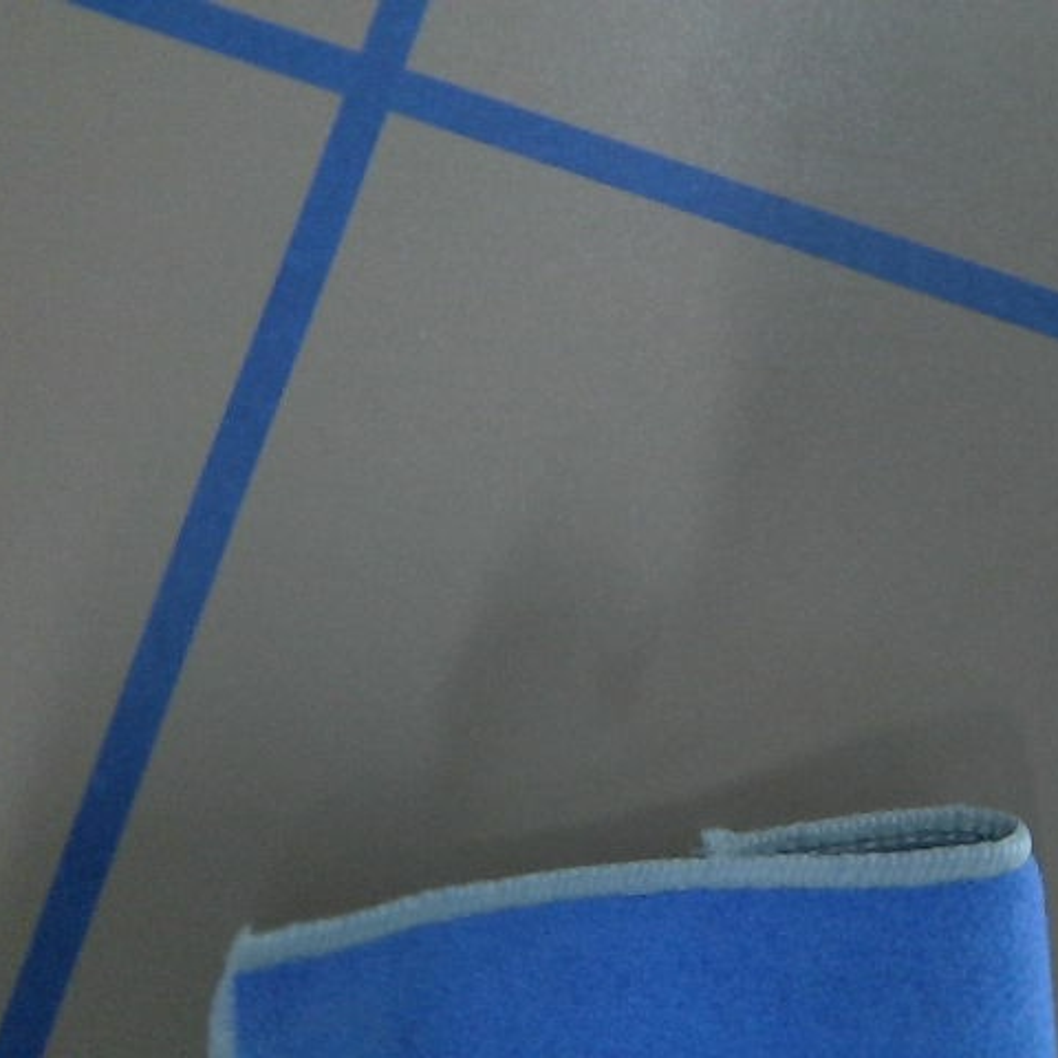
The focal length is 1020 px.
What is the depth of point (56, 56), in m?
0.215
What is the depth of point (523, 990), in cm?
20.3
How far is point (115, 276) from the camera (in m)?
0.214
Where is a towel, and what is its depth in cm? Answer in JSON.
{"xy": [873, 935], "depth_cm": 19.0}
